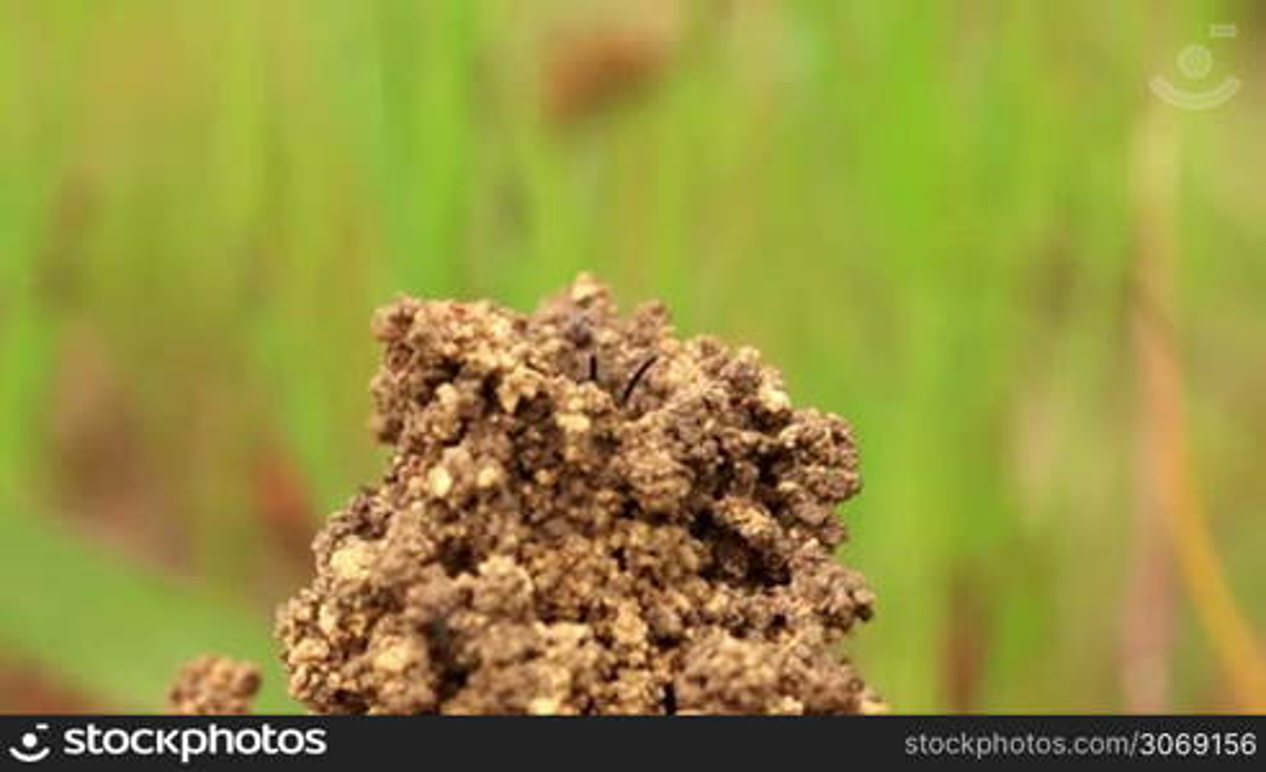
Q1. Tell me the distance from the camera to the clump of soil at (582, 528). I need it in metres.
A1. 0.280

Q2. distance camera pixel (593, 588)
I need it in metres.
A2. 0.279

Q3. Give the 3D distance separating the clump of soil at (582, 528) and pixel (454, 606). I need it in metres.
A3. 0.016

Q4. If I'm looking through this camera, how far away is pixel (721, 624)? I need it in metres.
A4. 0.281

Q5. If I drew a straight line from pixel (410, 608) to pixel (593, 588), how long would it be? I need it in metres.
A5. 0.018

Q6. What's the distance to pixel (410, 608) from the camera position? I need it in metres.
A6. 0.269

Q7. Please report the distance between the lens and pixel (454, 606). I need it in metres.
A7. 0.269

